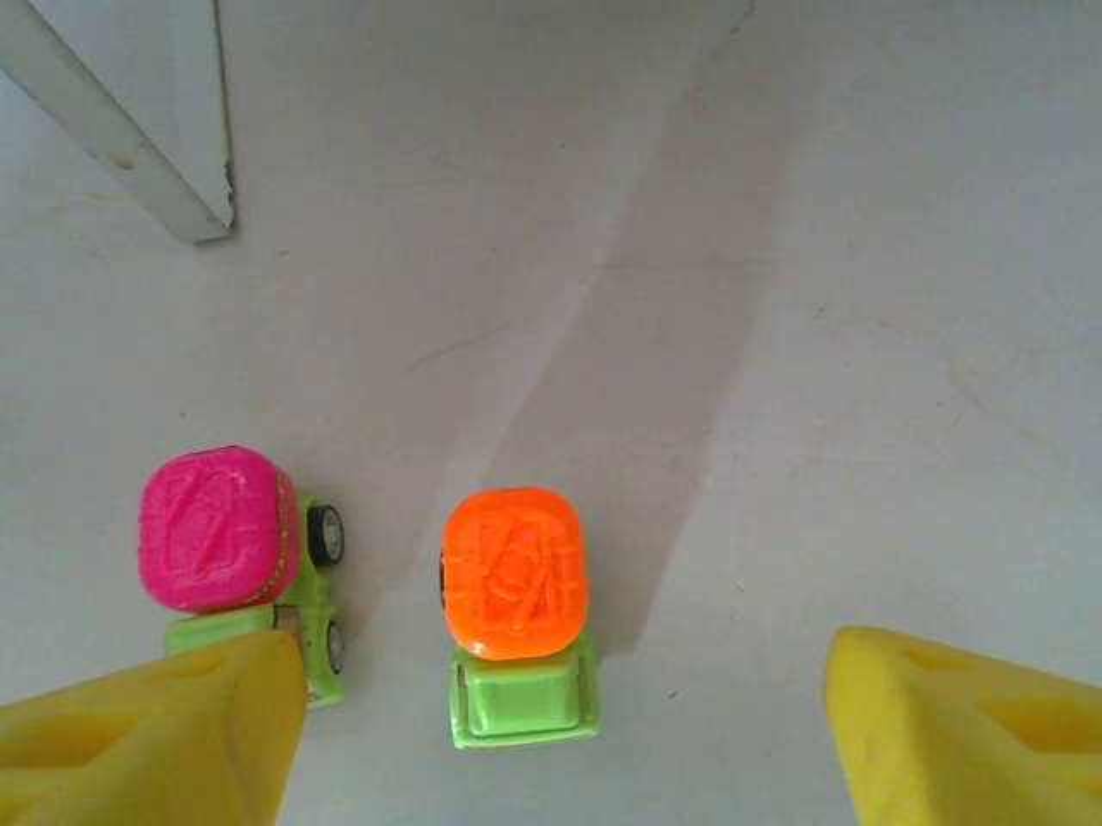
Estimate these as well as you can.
The orange-topped green toy at (513, 585) length (meters)?
0.044m
Determine whether the orange-topped green toy at (513, 585) is wider than 0.043m. Return a boolean.
False
Distance of the orange-topped green toy at (513, 585) from the lens (meters)?
0.115m
